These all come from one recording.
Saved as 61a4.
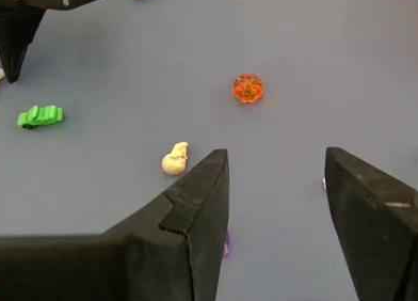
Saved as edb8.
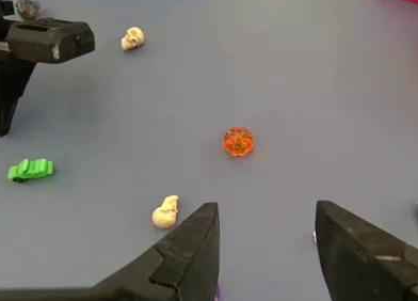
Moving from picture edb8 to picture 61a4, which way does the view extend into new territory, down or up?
down
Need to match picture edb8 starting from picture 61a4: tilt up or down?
up
